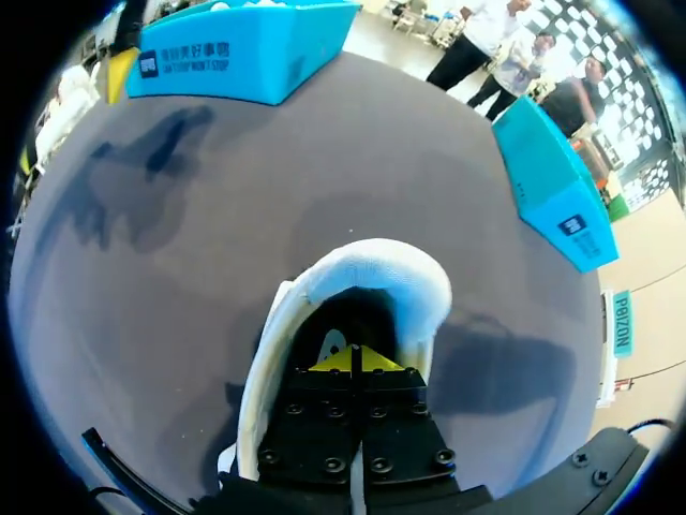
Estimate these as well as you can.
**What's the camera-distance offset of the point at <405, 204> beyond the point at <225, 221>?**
6.4 cm

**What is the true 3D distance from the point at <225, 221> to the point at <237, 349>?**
10.5 cm

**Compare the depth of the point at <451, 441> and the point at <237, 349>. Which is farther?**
the point at <451, 441>

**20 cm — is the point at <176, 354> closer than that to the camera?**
yes

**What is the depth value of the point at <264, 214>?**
18.0 cm

